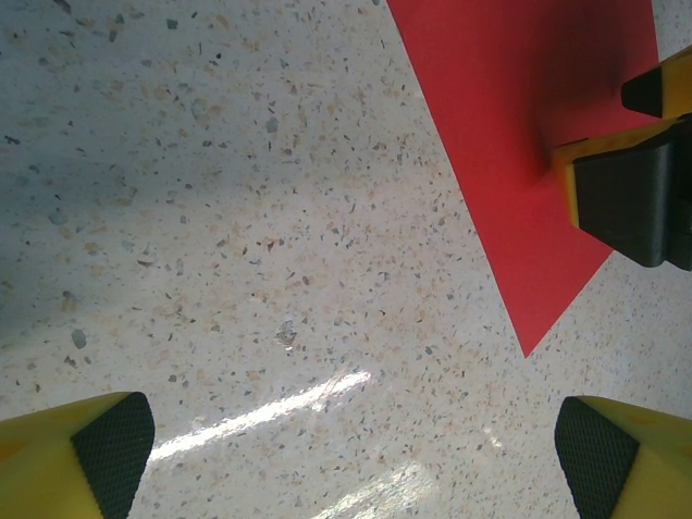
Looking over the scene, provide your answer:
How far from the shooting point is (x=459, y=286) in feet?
0.649

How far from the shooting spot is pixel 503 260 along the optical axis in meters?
0.213

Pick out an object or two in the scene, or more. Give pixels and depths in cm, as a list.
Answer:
- red sheet [510, 130]: 20.3 cm

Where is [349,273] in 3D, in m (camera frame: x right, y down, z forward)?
(0.001, 0.005, 0.163)

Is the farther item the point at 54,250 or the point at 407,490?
the point at 407,490

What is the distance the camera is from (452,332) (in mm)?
199

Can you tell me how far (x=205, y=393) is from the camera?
0.139 m

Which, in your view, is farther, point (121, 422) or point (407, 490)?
point (407, 490)

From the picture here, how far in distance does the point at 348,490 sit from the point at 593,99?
0.242 metres

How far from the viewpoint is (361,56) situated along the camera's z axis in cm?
15.3

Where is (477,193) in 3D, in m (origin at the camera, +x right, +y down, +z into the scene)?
(0.061, -0.031, 0.196)

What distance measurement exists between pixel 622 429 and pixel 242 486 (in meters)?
0.127

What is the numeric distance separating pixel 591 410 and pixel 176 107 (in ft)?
0.419

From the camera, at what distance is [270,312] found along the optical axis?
0.148m

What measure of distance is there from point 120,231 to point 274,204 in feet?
0.156

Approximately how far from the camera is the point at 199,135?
12.7cm

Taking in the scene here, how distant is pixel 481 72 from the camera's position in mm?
187

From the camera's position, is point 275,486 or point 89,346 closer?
point 89,346
